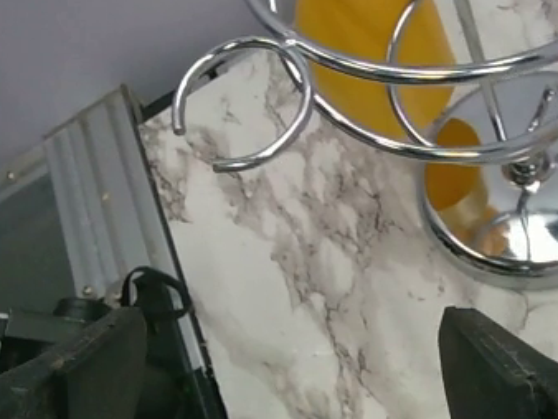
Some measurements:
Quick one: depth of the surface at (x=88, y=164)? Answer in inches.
Around 23.2 in
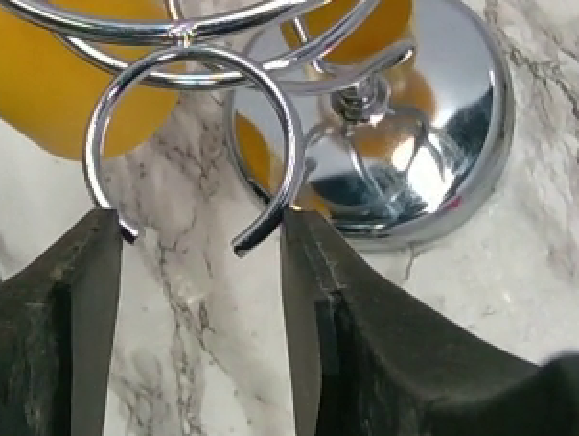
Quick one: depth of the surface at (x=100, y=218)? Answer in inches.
Around 5.4 in
